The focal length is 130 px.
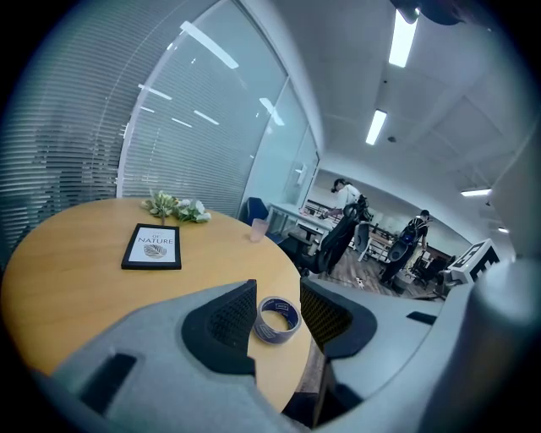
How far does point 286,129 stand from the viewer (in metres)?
1.557

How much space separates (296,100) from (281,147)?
2.451ft

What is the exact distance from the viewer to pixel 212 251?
0.408 m

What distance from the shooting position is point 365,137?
8.810ft

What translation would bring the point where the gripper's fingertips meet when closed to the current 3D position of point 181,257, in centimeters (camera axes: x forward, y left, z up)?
(20.8, 27.7, -6.7)

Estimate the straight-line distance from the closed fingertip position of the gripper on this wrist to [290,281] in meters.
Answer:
0.334

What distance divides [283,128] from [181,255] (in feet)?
5.854

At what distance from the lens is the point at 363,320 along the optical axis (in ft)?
0.119

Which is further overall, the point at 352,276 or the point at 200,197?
the point at 352,276

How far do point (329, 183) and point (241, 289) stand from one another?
459.3 centimetres

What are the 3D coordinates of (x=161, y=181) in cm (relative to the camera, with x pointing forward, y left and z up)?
(63.9, 69.9, 22.1)

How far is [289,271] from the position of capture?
17.67 inches

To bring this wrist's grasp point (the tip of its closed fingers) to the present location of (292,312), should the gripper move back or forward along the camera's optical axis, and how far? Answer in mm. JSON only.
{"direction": "forward", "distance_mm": 133}

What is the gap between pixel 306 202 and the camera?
4.149 metres

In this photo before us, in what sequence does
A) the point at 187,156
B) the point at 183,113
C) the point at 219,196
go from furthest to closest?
the point at 219,196, the point at 187,156, the point at 183,113

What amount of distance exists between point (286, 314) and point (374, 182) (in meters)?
4.329

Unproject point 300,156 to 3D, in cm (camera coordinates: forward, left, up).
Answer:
(231.5, -52.5, 117.3)

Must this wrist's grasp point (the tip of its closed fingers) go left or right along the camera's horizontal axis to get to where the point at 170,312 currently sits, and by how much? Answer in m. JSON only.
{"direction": "left", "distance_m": 0.060}

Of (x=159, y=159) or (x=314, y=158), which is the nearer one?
(x=159, y=159)

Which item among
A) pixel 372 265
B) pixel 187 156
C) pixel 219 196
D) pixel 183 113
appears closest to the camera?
pixel 183 113

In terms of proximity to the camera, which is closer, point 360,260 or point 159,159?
point 159,159

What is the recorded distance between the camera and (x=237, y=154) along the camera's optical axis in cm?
108.0

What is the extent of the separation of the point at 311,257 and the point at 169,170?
1.433m

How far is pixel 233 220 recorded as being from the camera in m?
0.766

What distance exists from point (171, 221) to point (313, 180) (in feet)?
12.938

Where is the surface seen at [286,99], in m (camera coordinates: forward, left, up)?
(1.255, -0.158, 1.455)

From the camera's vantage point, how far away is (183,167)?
0.725 meters
